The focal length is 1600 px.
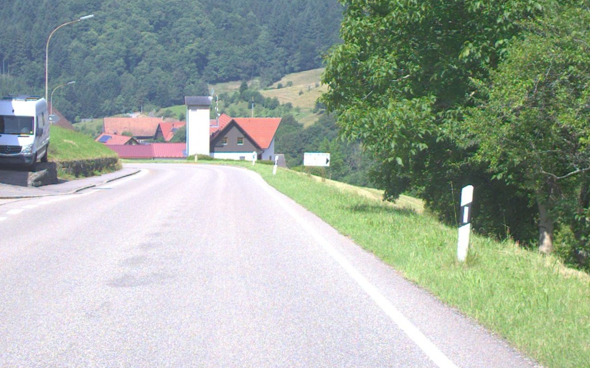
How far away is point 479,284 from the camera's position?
16.4 meters

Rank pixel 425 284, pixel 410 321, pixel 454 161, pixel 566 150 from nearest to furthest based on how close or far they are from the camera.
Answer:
1. pixel 410 321
2. pixel 425 284
3. pixel 566 150
4. pixel 454 161

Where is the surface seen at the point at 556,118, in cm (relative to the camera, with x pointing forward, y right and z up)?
(2937, 476, 119)

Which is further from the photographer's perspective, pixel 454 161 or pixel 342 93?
pixel 454 161

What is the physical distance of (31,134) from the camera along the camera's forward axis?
60642 mm

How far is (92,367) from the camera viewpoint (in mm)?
10819

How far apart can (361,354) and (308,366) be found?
0.75m

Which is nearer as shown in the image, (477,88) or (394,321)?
(394,321)

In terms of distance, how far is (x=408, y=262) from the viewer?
65.7ft

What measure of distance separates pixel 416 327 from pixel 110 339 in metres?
2.66

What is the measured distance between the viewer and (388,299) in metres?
15.8

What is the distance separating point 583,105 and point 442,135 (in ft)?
41.2

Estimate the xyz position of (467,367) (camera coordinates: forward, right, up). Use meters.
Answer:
(11.08, 1.18, -1.25)

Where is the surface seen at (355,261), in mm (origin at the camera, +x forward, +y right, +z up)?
(20832, 784, -1001)

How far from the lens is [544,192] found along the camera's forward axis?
32.0m

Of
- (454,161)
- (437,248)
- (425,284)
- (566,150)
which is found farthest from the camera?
(454,161)

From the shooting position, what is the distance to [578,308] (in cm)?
1421

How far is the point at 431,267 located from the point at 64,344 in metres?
7.41

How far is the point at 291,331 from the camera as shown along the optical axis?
42.3 feet

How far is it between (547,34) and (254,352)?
20585mm

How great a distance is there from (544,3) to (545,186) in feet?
12.2

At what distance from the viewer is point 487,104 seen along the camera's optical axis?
34633 millimetres

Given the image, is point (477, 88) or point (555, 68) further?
point (477, 88)
